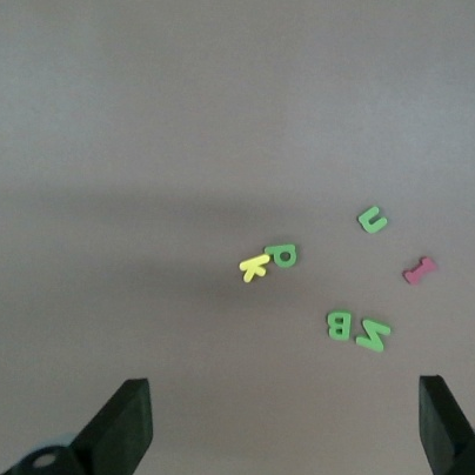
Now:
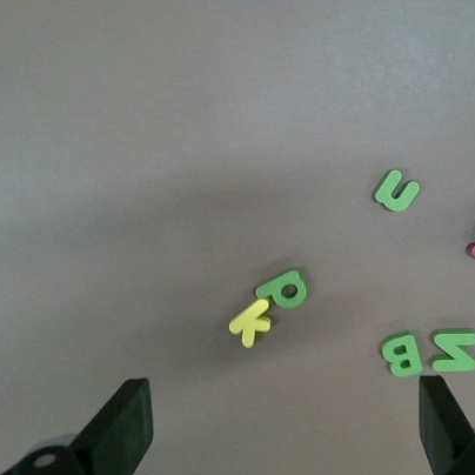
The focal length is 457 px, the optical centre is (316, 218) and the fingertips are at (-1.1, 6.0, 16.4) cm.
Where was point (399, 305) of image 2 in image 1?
[348, 292]
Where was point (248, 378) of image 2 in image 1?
[235, 308]
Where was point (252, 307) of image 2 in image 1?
[258, 257]
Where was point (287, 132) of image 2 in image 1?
[320, 160]
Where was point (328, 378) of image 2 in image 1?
[287, 323]
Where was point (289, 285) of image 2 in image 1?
[286, 252]
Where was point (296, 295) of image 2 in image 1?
[288, 261]
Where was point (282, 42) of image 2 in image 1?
[337, 108]
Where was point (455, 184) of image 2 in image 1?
[410, 229]
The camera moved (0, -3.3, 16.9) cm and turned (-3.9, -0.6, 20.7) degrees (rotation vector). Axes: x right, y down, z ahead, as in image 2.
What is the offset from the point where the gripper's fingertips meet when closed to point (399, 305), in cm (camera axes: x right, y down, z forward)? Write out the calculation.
In image 1: (348, 292)
Lens distortion: small
With the camera's turn undone = (348, 292) rotated by (3.9, 0.6, -20.7) degrees = (371, 244)
Disparity in y = 244 - 305 = -61 px
Pixels from centre = 244 - 218 = 26 px
Depth = (focal length · move down - pixels from centre · move ahead) / disparity = (457 · (-3.3) - 26 · 16.9) / (-61) = (-1508.1 - 439.4) / (-61) = -1947.5 / (-61) = 31.9 cm
Right of the camera = (x - centre x) · depth / focal length = (399 - 316) · 31.9 / 457 = 5.8 cm
Down from the camera = (y - centre y) · depth / focal length = (305 - 218) · 31.9 / 457 = 6.1 cm
From the fingertips = (right, down, depth) - fingertips = (5.8, 6.1, 31.9) - (-1.1, 6.0, 16.4) = (6.9, 0.1, 15.5) cm
Between the fingers? no
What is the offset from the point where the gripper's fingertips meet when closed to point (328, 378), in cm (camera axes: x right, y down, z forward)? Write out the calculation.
In image 1: (287, 323)
Lens distortion: small
With the camera's turn undone = (287, 323) rotated by (3.9, 0.6, -20.7) degrees = (325, 294)
Disparity in y = 294 - 378 = -84 px
Pixels from centre = 294 - 218 = 76 px
Depth = (focal length · move down - pixels from centre · move ahead) / disparity = (457 · (-3.3) - 76 · 16.9) / (-84) = (-1508.1 - 1284.4) / (-84) = -2792.5 / (-84) = 33.2 cm
Right of the camera = (x - centre x) · depth / focal length = (328 - 316) · 33.2 / 457 = 0.9 cm
Down from the camera = (y - centre y) · depth / focal length = (378 - 218) · 33.2 / 457 = 11.6 cm
From the fingertips = (right, down, depth) - fingertips = (0.9, 11.6, 33.2) - (-1.1, 6.0, 16.4) = (2.0, 5.6, 16.8) cm
Between the fingers? no
